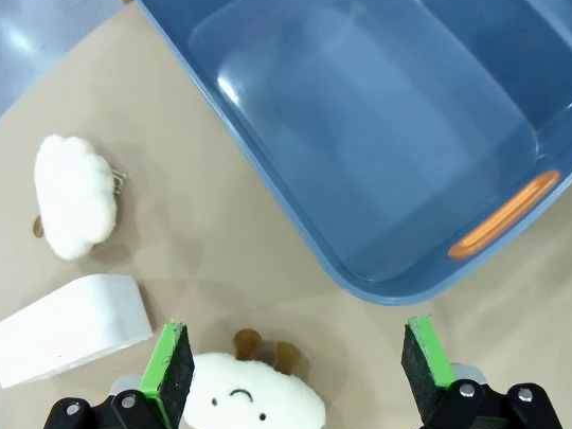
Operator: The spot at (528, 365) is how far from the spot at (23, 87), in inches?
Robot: 79.0
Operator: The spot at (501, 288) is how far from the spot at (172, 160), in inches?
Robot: 10.8
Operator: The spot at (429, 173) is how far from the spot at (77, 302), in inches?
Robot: 10.3
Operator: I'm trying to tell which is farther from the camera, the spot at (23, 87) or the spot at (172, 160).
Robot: spot at (23, 87)
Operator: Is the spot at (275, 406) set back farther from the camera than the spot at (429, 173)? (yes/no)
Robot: No
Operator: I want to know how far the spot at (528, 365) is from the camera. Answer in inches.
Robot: 9.2
